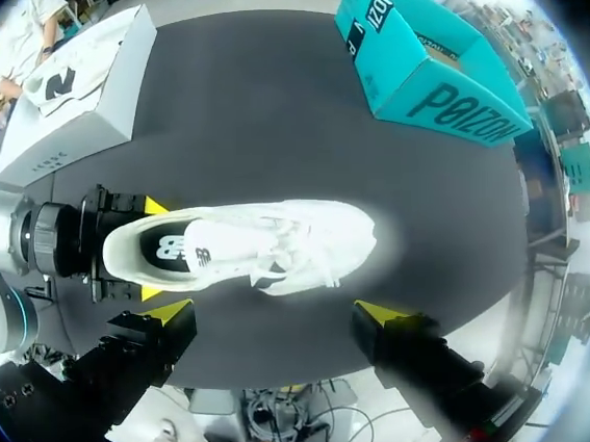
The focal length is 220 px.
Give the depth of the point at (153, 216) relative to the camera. 17 cm
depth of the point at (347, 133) 30 cm
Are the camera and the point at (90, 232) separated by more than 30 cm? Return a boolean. false
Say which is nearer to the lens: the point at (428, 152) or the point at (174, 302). the point at (174, 302)
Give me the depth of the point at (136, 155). 25 cm
